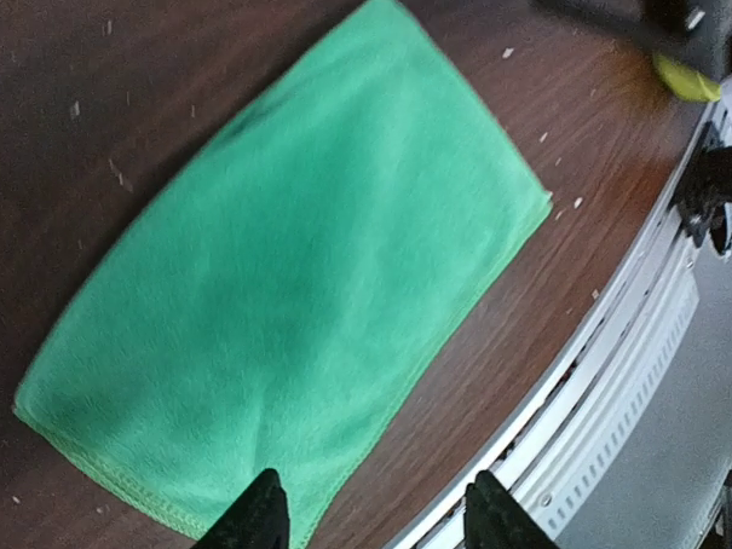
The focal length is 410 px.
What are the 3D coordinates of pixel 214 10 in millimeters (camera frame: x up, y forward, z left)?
(138, 172, 79)

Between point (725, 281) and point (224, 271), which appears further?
point (725, 281)

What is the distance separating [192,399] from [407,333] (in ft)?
0.347

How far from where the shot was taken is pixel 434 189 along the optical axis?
0.205 meters

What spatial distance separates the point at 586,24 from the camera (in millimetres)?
119

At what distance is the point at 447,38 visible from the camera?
22.3 cm

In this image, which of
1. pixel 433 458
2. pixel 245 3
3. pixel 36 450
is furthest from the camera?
pixel 433 458

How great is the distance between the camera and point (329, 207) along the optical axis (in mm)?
176

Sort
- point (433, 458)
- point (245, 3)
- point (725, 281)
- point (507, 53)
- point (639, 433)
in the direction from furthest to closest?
1. point (725, 281)
2. point (639, 433)
3. point (507, 53)
4. point (433, 458)
5. point (245, 3)

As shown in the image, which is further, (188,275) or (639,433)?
(639,433)

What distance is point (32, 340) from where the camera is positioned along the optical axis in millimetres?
141

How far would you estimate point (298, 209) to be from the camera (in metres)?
0.171

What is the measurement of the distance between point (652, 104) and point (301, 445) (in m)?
0.432

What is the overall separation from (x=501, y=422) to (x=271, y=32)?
262 millimetres

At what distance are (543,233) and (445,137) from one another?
0.313ft

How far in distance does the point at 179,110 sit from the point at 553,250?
23.6cm

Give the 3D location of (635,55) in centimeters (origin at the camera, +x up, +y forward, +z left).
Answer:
(22.8, 31.4, -27.6)

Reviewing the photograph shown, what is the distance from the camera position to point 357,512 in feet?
0.649

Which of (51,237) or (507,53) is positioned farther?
(507,53)

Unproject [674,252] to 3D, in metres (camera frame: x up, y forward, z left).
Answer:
(0.023, 0.318, -0.301)

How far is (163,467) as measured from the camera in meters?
0.151

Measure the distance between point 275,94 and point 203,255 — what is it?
7.9cm

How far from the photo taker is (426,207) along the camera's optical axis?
0.202m
